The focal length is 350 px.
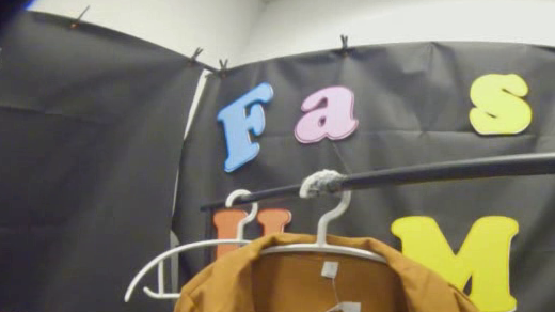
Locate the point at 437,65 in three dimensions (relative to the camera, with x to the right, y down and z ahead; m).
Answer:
(0.455, -0.344, 0.980)

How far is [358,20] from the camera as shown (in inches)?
64.82

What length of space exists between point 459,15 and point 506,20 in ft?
0.709

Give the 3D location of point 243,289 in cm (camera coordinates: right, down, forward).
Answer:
(-4.3, 15.0, 34.2)

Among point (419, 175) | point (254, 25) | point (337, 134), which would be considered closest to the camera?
point (419, 175)

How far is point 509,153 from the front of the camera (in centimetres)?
78.1

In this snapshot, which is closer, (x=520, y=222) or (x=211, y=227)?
(x=520, y=222)

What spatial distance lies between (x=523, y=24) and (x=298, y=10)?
1240 mm

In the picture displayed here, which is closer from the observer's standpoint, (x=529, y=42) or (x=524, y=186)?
(x=524, y=186)

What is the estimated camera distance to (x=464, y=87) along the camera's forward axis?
35.92 inches

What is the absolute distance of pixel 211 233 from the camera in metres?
1.107

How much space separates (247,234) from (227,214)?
0.349 ft

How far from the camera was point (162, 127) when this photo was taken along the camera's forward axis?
1.180 meters

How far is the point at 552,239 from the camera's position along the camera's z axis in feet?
2.114

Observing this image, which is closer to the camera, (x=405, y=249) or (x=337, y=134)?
(x=405, y=249)

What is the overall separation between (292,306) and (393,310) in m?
0.110

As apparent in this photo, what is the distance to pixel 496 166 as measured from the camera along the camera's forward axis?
213 mm

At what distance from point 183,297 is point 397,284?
0.257m

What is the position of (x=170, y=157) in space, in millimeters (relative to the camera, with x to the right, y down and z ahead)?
(-388, -20, 1191)

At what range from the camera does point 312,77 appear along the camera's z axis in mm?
1172

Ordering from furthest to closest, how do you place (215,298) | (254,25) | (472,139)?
1. (254,25)
2. (472,139)
3. (215,298)

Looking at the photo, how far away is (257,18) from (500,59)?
62.52 inches

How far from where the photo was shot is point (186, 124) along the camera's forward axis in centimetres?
127.8
